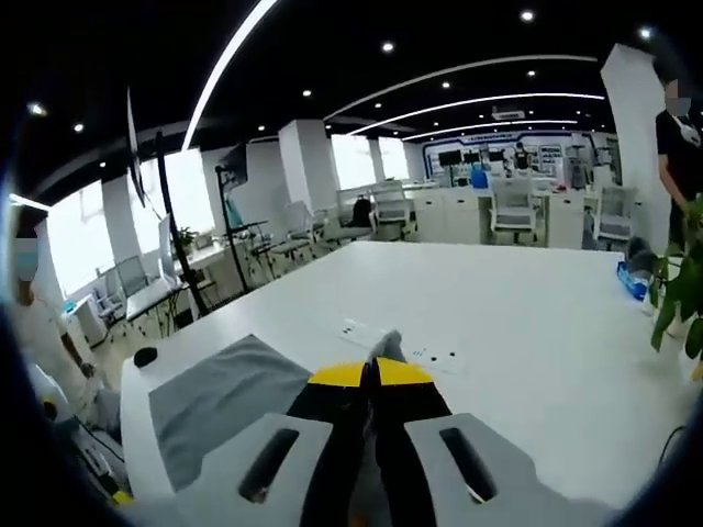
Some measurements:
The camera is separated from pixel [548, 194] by 1.70 m.
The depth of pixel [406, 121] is 5.32 m.
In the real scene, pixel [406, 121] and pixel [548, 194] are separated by 4.73 m, point to point.
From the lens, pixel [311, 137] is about 4.20 m away.
